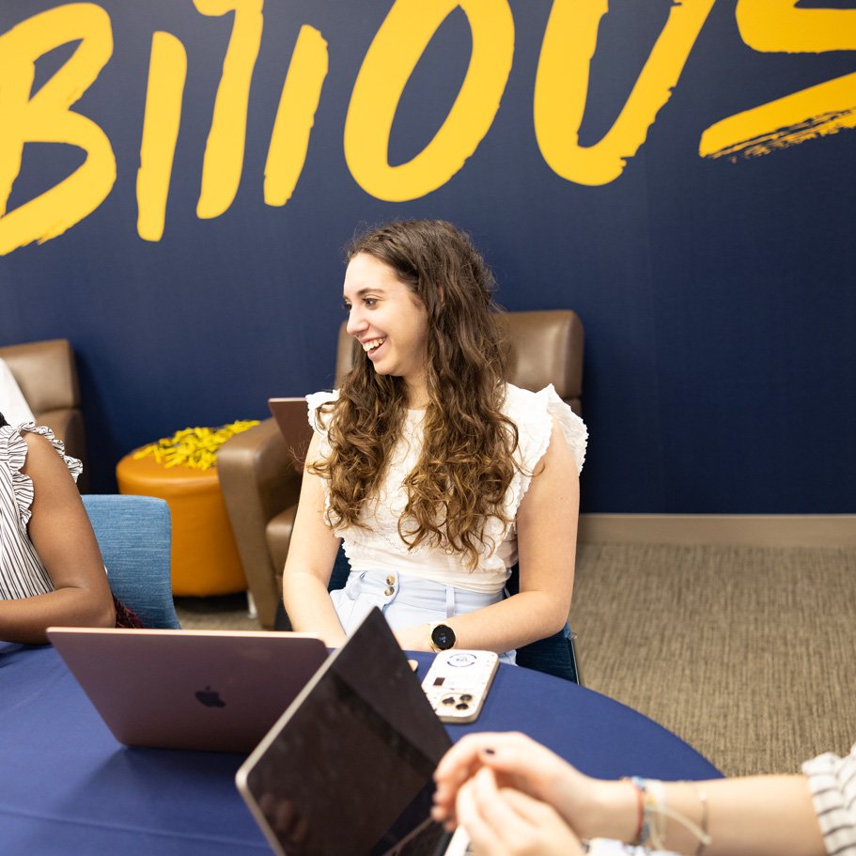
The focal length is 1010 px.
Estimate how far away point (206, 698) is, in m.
1.211
